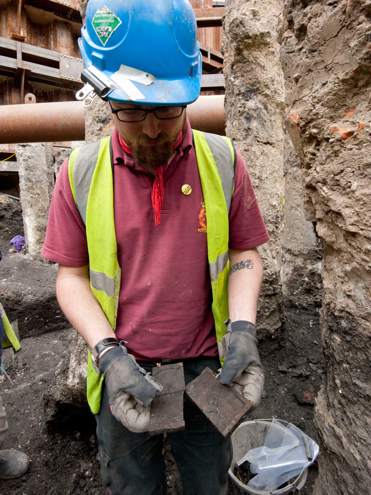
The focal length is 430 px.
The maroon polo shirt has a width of 51 centimetres.
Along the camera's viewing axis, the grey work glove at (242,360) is 85 centimetres out.
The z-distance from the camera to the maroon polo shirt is 89 centimetres.
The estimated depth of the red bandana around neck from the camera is 88 centimetres.
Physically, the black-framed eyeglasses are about 14 centimetres in length.
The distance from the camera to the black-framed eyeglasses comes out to 83 centimetres.
